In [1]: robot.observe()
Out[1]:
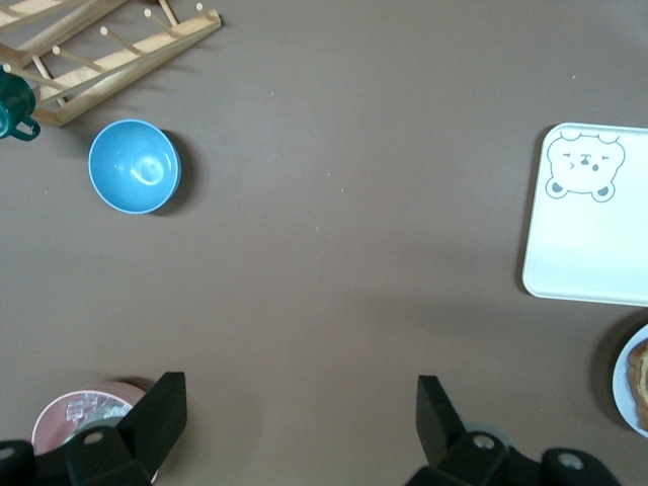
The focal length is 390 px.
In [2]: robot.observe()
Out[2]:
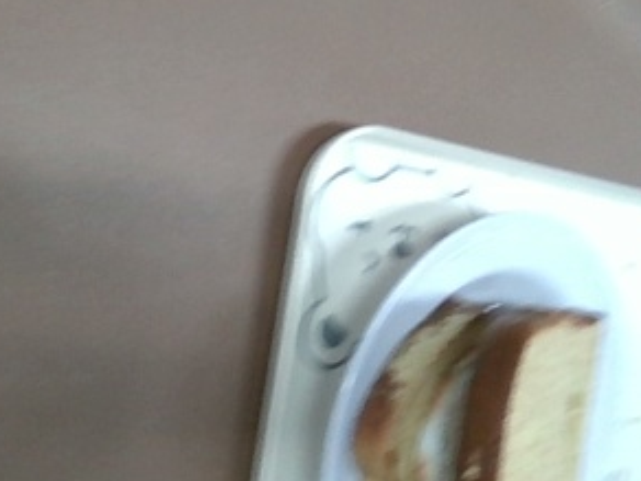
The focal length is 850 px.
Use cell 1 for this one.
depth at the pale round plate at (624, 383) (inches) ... 24
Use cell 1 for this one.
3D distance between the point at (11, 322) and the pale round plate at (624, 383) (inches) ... 40
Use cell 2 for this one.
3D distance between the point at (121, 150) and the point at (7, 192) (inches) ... 2
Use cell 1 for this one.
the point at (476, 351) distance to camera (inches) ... 25
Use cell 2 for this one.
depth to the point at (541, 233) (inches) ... 19
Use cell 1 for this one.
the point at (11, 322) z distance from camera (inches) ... 26
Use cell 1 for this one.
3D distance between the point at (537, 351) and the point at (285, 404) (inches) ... 17
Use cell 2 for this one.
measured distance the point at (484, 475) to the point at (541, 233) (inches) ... 7
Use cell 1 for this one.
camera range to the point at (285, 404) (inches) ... 26
